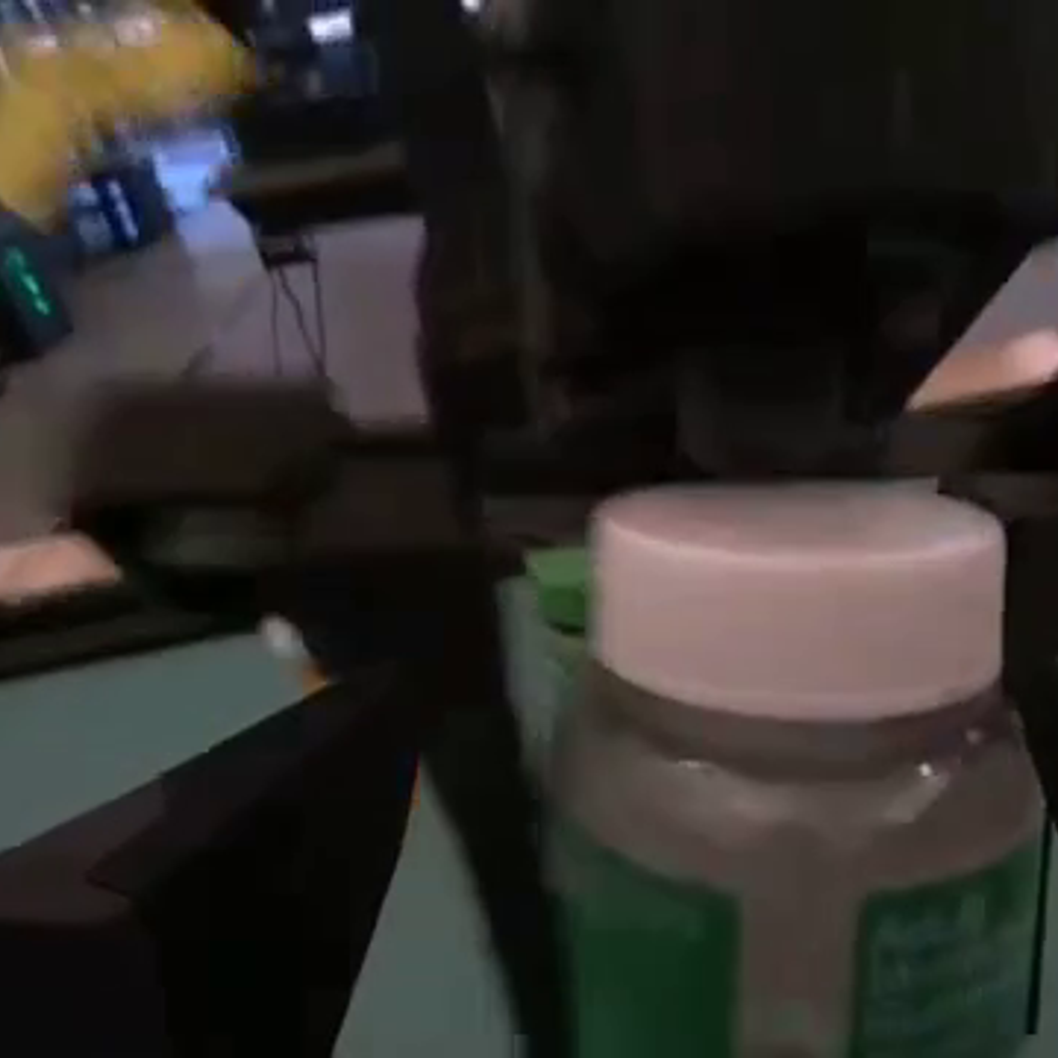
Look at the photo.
> On the screen, to get to the white cap at (x=797, y=601), which vertical direction does the green label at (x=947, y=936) need to take?
Up
> Would the white cap at (x=797, y=601) be narrow enough for fingers opened to 11cm?
Yes
> In which horizontal direction must the green label be translated to be centred in the frame?
Left
